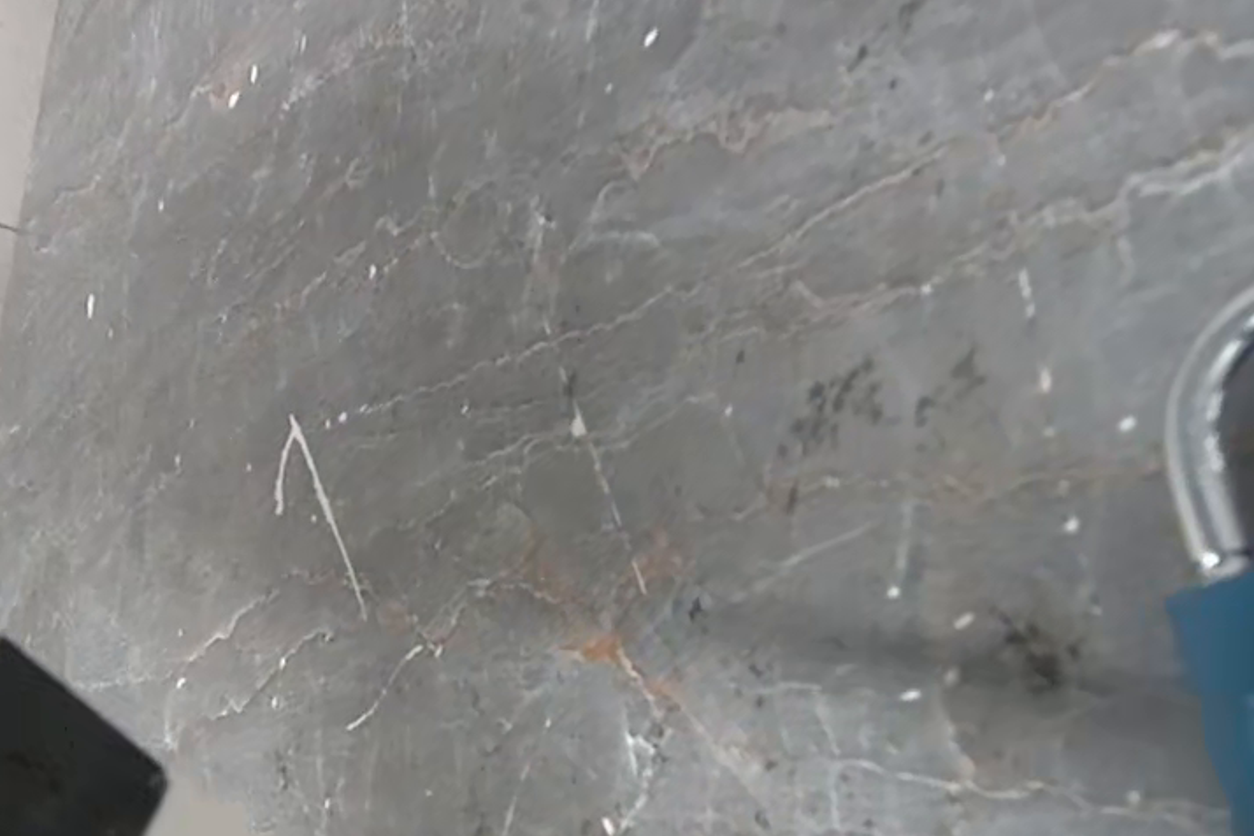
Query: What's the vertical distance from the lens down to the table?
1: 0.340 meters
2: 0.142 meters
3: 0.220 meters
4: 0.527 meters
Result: 2
